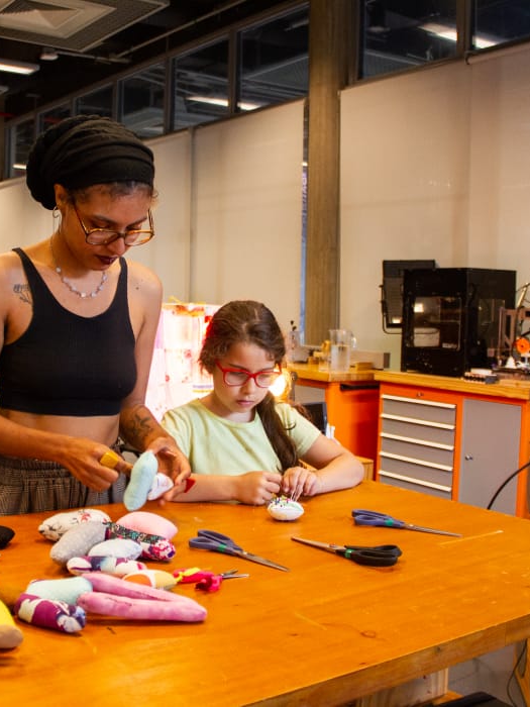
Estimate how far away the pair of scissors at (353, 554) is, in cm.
143.4
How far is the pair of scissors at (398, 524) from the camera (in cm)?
168.6
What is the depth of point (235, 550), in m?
1.49
